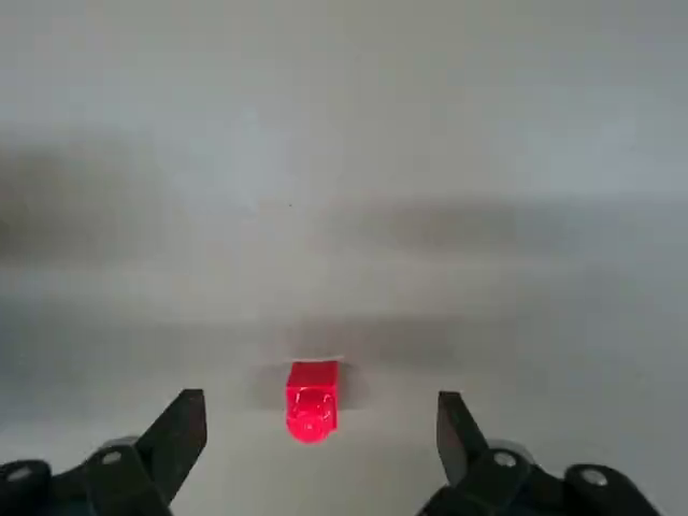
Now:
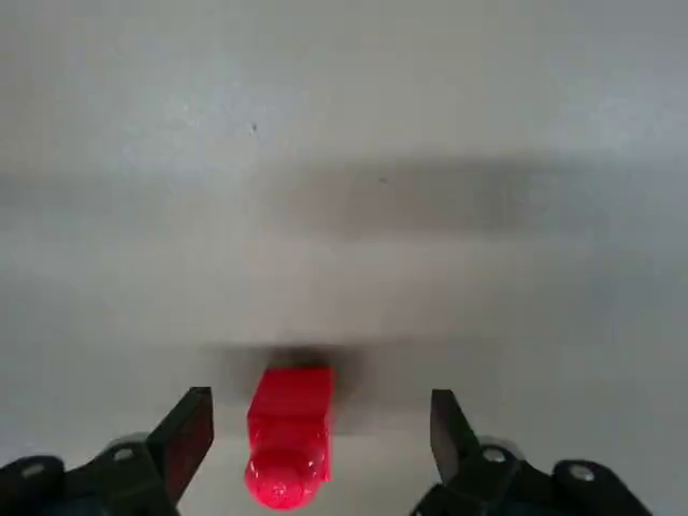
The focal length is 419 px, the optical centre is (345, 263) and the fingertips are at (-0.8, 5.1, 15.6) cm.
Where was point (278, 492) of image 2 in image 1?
[307, 428]
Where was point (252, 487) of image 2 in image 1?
[292, 426]
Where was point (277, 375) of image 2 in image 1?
[302, 365]
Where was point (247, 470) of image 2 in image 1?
[289, 417]
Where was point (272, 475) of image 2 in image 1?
[306, 417]
